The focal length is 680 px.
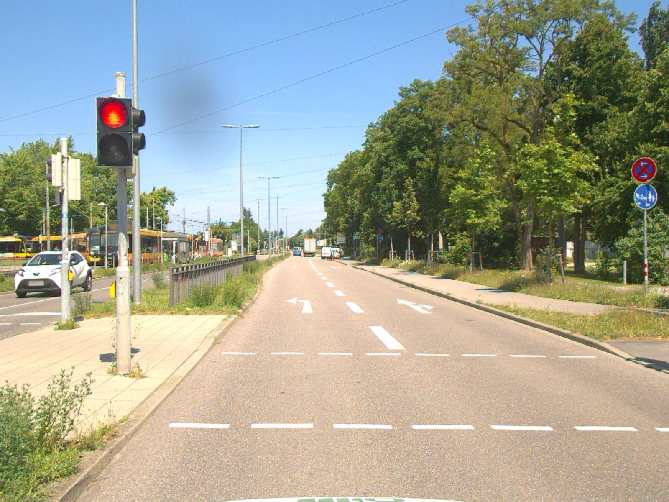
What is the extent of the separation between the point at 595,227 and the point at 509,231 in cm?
1086

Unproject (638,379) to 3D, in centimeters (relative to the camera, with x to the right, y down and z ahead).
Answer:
(365, 147, 823)

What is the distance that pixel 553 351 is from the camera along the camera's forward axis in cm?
1037

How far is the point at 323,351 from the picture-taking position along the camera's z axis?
1002 centimetres

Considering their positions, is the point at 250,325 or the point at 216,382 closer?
the point at 216,382

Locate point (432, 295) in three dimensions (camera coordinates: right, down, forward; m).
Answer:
(3.26, 1.43, 22.53)

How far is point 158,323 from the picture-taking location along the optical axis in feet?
41.0

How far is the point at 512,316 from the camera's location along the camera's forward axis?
50.0 ft

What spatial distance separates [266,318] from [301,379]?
275 inches

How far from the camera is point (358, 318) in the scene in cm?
1496

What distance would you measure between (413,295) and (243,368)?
570 inches

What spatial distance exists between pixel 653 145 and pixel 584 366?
23758 millimetres

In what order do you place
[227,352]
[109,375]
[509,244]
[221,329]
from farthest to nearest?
[509,244] → [221,329] → [227,352] → [109,375]

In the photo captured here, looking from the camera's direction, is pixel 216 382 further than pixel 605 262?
No

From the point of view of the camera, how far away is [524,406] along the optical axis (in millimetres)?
6691

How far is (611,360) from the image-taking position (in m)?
9.54

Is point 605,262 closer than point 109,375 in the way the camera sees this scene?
No

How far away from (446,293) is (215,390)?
15524mm

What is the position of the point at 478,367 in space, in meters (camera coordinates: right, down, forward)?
(1.88, 1.44, 8.87)

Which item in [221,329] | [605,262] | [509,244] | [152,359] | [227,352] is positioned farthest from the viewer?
[509,244]

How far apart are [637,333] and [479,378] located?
448 cm

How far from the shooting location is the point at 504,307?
16679 mm

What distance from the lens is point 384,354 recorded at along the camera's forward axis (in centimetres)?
986
